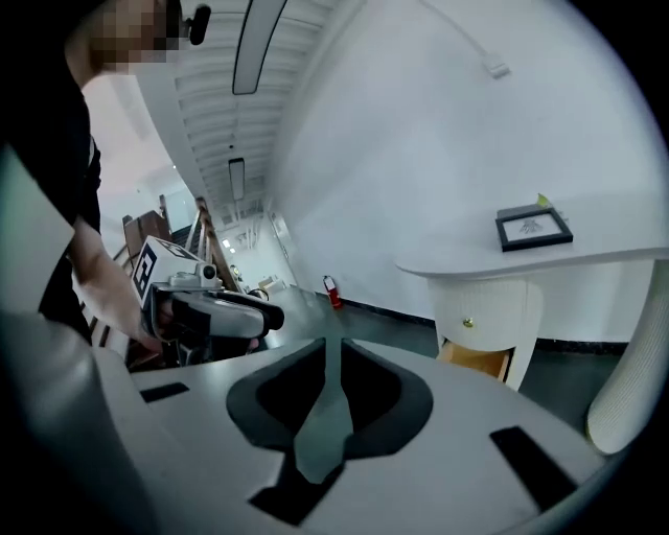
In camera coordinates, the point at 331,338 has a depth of 1.52 meters.
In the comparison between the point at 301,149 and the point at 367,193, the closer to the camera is the point at 367,193.
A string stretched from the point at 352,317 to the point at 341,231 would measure 0.96 meters.
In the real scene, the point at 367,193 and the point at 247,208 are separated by 3.70 meters, point to point.
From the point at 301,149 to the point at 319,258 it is 1.37 meters.
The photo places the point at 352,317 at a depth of 1.74 meters.
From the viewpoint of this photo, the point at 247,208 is 3.67 meters away.
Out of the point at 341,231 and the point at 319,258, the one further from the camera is the point at 319,258.
